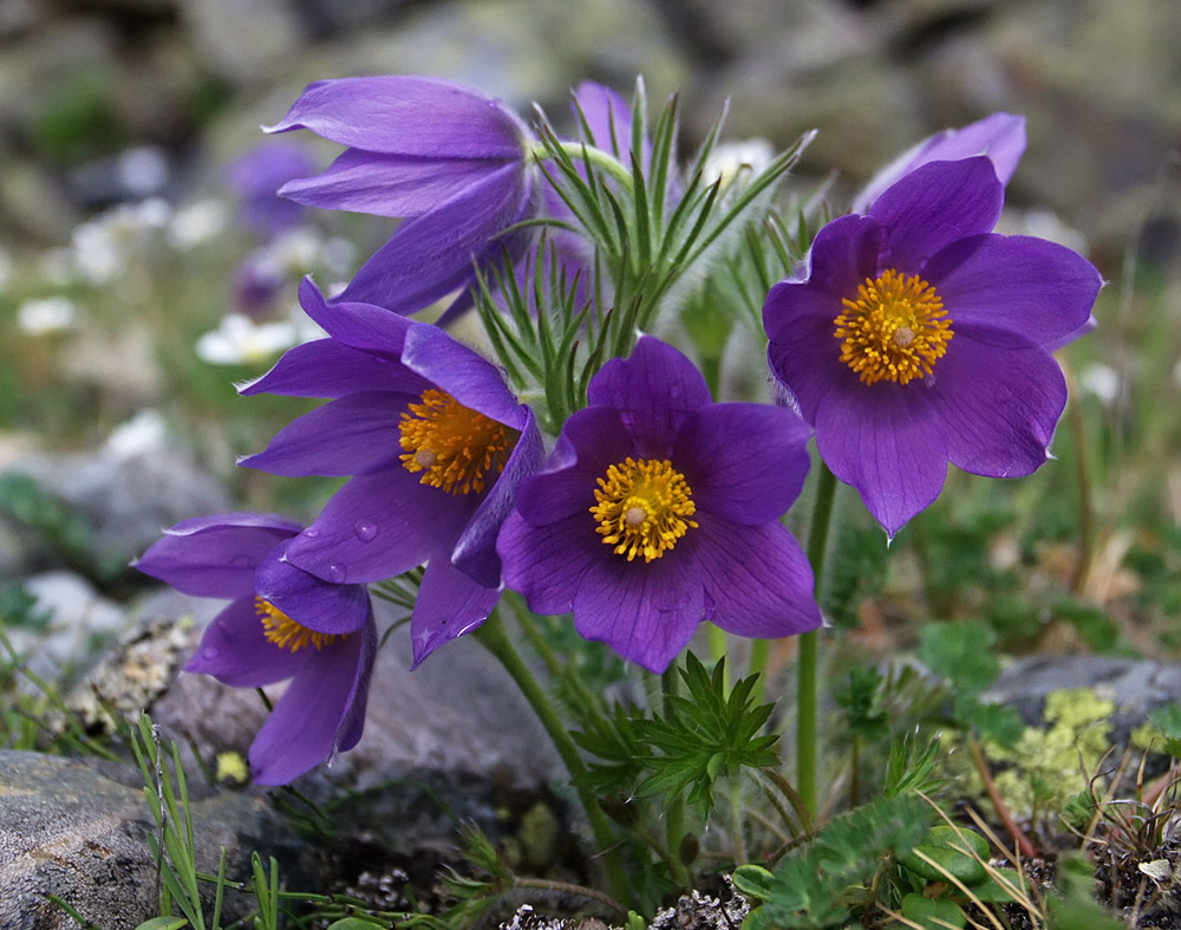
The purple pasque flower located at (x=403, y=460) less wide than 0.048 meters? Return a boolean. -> False
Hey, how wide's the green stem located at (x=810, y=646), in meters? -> 0.004 meters.
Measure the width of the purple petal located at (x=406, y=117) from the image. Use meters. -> 0.014 meters.
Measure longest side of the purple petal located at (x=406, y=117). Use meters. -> 0.044 meters.
